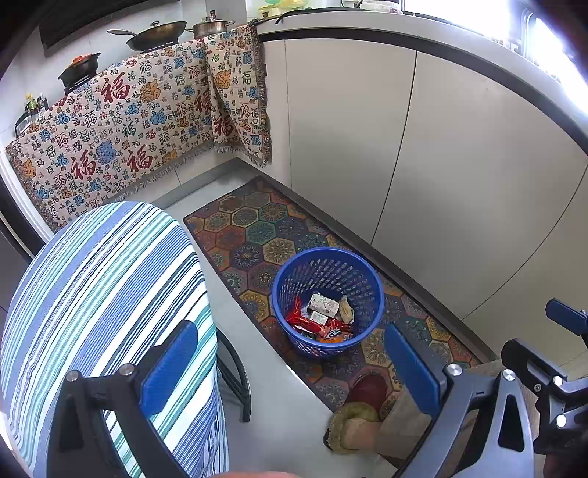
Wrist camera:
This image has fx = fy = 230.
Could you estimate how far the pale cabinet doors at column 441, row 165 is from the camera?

The depth is 38.7 centimetres.

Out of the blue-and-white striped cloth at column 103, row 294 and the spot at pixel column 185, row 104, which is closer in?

The closer one is the blue-and-white striped cloth at column 103, row 294.

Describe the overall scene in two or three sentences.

This is a view down into a kitchen-like space, with pots and pans on a surface behind a patterned cloth and curved, pale panels along the right. A blue basket with some packets and other small items in it stands on a floor of colourful patterned tiles. A striped cloth covers a surface on the left, and part of a person's leg and shoe can be seen near the bottom.

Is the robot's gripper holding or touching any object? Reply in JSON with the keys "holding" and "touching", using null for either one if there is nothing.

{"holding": null, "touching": null}

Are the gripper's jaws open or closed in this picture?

The gripper is open, with its jaws spread wide apart.

